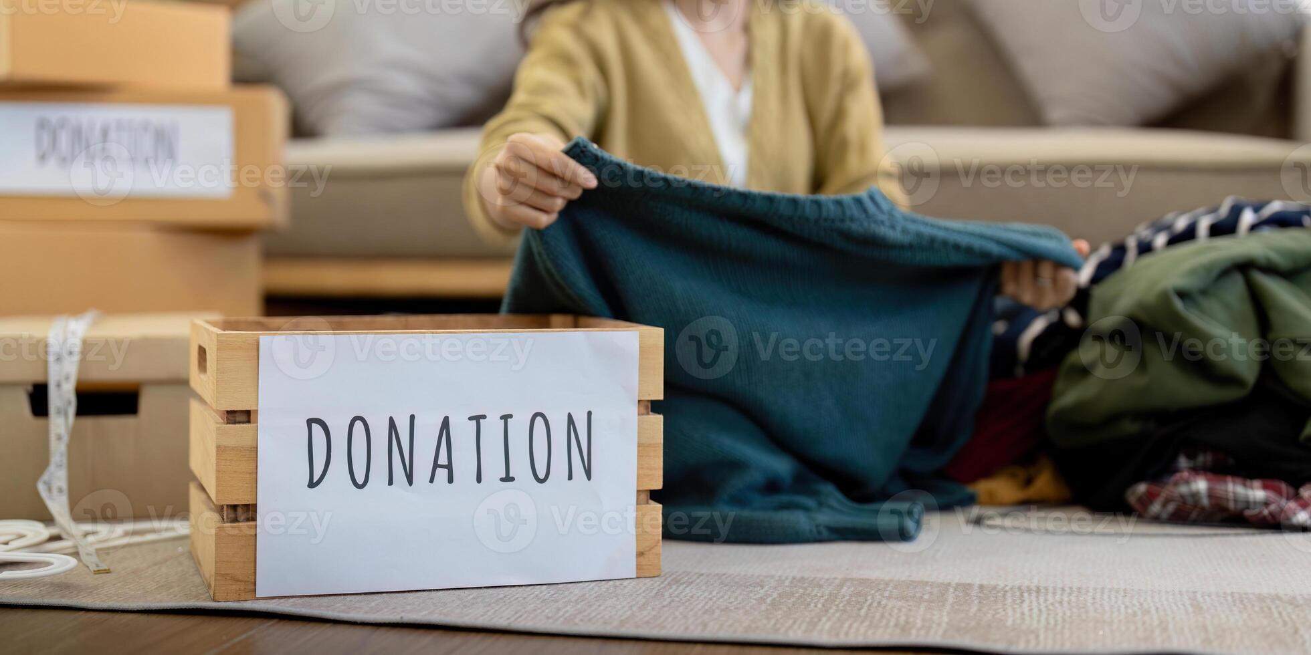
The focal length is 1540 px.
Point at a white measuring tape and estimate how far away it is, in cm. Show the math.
Pixel: (63, 427)
Edge pixels: (63, 317), (92, 571)
Span in the image = sqrt((92 - 63)**2 + (571 - 317)**2) = 256 px
Real span ~ 22.6 cm
Distance = focal length * real span / span in the image = 1540 * 22.6 / 256 = 136.0 cm
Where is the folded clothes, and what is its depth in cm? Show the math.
Pixel: (779, 339)
Edge pixels: (527, 233), (972, 422)
Span in the image = sqrt((972 - 527)**2 + (422 - 233)**2) = 483 px
Real span ~ 43.3 cm
Distance = focal length * real span / span in the image = 1540 * 43.3 / 483 = 138.1 cm
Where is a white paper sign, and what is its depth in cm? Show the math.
Pixel: (465, 470)
Edge pixels: (259, 473), (636, 447)
Span in the image = sqrt((636 - 259)**2 + (473 - 447)**2) = 378 px
Real span ~ 28.5 cm
Distance = focal length * real span / span in the image = 1540 * 28.5 / 378 = 116.1 cm
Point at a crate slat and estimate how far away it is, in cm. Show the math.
Pixel: (241, 346)
Edge pixels: (194, 354), (662, 334)
Span in the image = sqrt((662 - 194)**2 + (354 - 334)**2) = 468 px
Real span ~ 36.5 cm
Distance = focal length * real span / span in the image = 1540 * 36.5 / 468 = 120.1 cm
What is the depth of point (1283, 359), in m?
1.389
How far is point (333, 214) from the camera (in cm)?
205.6
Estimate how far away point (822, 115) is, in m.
1.721
